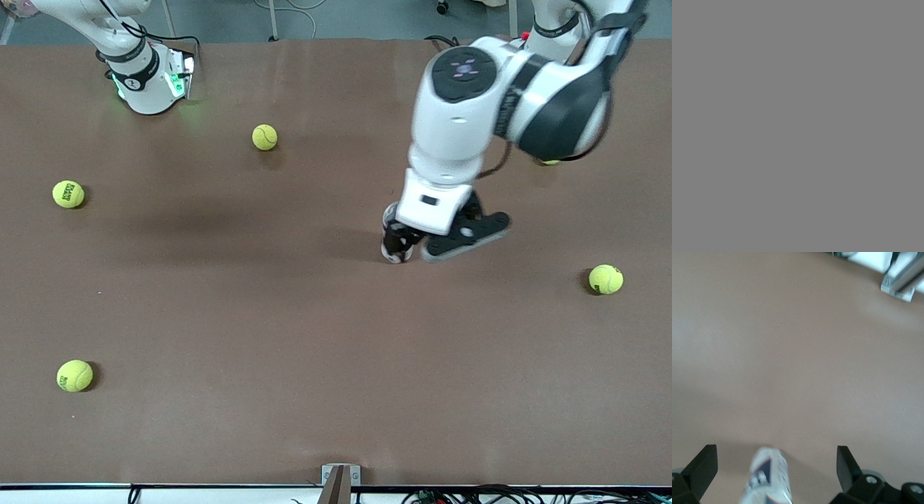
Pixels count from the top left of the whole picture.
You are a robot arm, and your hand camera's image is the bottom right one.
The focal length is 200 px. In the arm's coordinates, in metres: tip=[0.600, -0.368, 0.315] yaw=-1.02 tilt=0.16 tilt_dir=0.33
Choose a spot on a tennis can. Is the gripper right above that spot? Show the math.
Tennis can: pixel (768, 478)
Going straight down, the gripper lands at: (781, 415)
Error right in the picture ≈ -0.021 m
Error up in the picture ≈ -0.088 m
Picture right, in the arm's axes = (cos(yaw), sin(yaw)) = (cos(-1.02), sin(-1.02)) = (0.523, -0.852)
Picture up, in the arm's axes = (-sin(yaw), cos(yaw)) = (0.852, 0.523)
Move = error right × picture right + error up × picture up = -0.021 × (0.523, -0.852) + (-0.088) × (0.852, 0.523) = (-0.086, -0.028) m
New position = tip + move = (0.600, -0.368) + (-0.086, -0.028) = (0.514, -0.396) m
Length of the move = √((-0.086)² + (-0.028)²) = 0.090 m
Lined up (within 0.02 m)? 0.090 ≥ 0.02, so no
